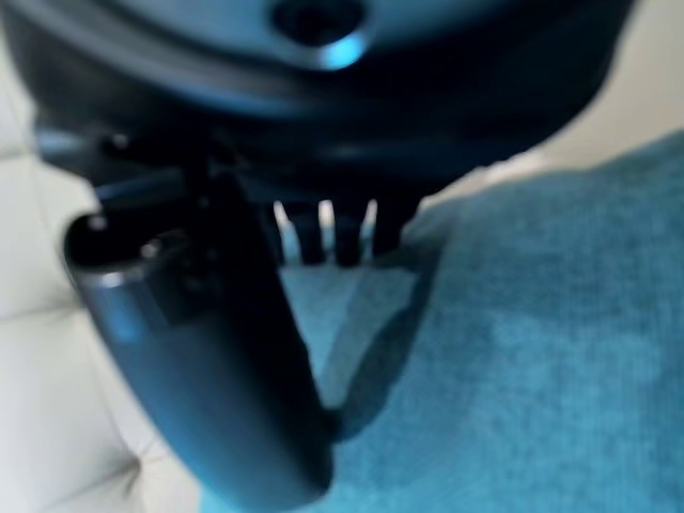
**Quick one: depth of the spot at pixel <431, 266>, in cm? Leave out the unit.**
12

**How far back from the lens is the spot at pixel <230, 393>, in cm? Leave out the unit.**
6

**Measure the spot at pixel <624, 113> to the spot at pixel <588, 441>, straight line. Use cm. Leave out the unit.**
17

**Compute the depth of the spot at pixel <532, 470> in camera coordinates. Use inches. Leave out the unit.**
3

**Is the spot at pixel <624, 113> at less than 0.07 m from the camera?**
no

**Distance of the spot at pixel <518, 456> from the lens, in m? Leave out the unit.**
0.07

